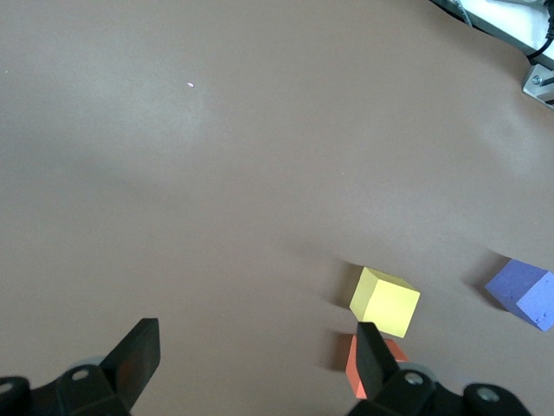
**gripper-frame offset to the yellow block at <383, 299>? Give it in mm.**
right 141 mm, then down 70 mm, then forward 252 mm

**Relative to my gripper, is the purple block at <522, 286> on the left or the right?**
right

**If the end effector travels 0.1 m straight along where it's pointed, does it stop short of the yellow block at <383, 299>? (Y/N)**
Y

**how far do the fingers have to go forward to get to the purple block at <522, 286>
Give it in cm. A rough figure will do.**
27 cm

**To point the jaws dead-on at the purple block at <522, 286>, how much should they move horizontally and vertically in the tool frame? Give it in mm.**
right 333 mm, then down 61 mm

